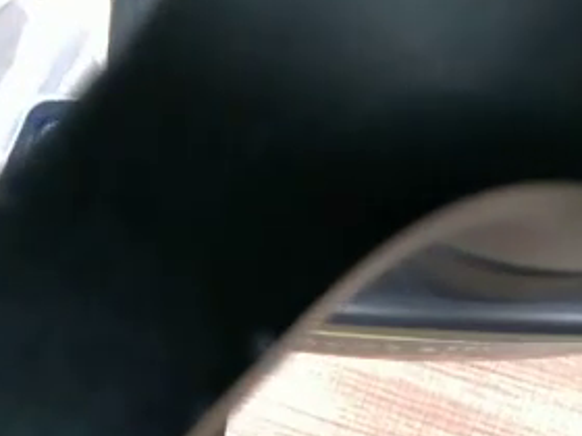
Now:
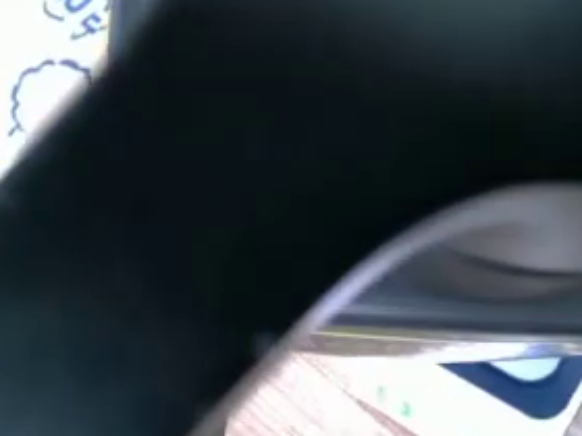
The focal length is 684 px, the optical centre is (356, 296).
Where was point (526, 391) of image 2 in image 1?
hidden
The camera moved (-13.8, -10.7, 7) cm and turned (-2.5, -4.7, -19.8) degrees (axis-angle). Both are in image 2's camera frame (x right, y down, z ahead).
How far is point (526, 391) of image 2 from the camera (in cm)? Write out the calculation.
Match in image 1: hidden, so can't triangulate
Depth by eye ≈ 31.5 cm
